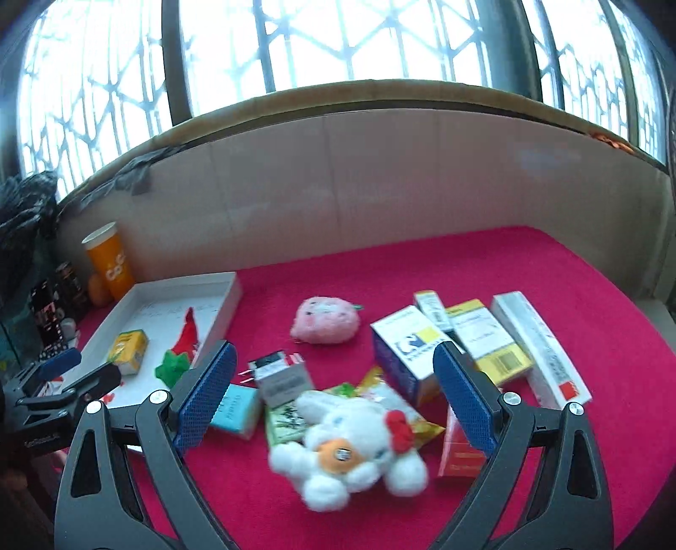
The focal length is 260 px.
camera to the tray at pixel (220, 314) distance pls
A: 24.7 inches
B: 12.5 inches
B

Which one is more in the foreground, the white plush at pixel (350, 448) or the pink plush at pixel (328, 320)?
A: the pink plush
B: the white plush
B

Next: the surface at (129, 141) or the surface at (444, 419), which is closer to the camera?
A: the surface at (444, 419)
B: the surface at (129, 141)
A

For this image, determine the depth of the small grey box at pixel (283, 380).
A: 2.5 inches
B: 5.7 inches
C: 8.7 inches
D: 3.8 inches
C

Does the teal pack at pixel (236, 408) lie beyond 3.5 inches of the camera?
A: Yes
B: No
A

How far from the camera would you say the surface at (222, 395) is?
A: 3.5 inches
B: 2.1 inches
A

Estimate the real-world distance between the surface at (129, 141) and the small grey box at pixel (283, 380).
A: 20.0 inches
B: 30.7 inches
B

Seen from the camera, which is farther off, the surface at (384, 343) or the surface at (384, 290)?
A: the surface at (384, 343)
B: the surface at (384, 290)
B

